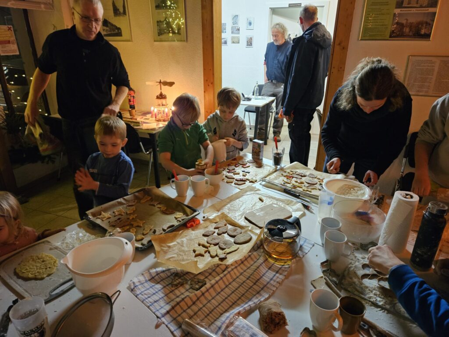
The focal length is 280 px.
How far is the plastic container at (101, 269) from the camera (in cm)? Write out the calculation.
Edge pixels: (62, 260), (131, 260)
Physical span ≈ 21.9 cm
Apparent span = 131 - 62 = 69 px
Depth = focal length · physical span / apparent span = 280 · 21.9 / 69 = 88.9 cm
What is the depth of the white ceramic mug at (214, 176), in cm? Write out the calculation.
Edge pixels: (213, 167), (213, 186)
Physical span ≈ 10.9 cm
Apparent span = 186 - 167 = 19 px
Depth = focal length · physical span / apparent span = 280 · 10.9 / 19 = 160.6 cm
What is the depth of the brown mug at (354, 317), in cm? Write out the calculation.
Edge pixels: (352, 296), (352, 334)
Physical span ≈ 10.6 cm
Apparent span = 334 - 296 = 38 px
Depth = focal length · physical span / apparent span = 280 · 10.6 / 38 = 78.1 cm
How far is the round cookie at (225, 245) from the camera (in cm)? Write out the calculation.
Edge pixels: (218, 246), (233, 242)
Physical span ≈ 6.2 cm
Apparent span = √((233 - 218)² + (246 - 242)²) = 16 px
Depth = focal length · physical span / apparent span = 280 · 6.2 / 16 = 108.5 cm
